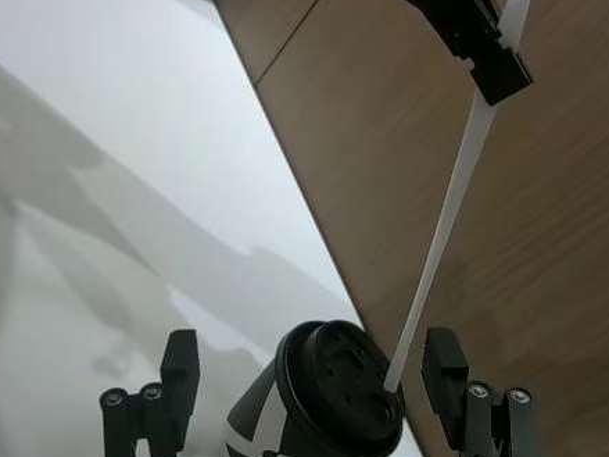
[request] Find which of the surface at <204, 196> and the surface at <146, 306> lies farther from the camera. Answer in a sentence.
[reply] Ranking the surface at <204, 196> and the surface at <146, 306> by depth, the farther comes out as the surface at <204, 196>.
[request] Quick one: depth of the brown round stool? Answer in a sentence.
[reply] I can't tell, because I don't see any brown round stool.
[request] What distance is the cup from the camera at? Answer in a sentence.
[reply] Seen from the camera, the cup lies at a depth of 29.2 cm.
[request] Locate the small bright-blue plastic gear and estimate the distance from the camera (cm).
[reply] I don't see any small bright-blue plastic gear in this image.
[request] The surface at <507, 61> and the surface at <64, 152>: how much farther off is the second one? Answer in a sentence.
[reply] In this image, the surface at <64, 152> is behind the surface at <507, 61> by roughly 21.3 cm.
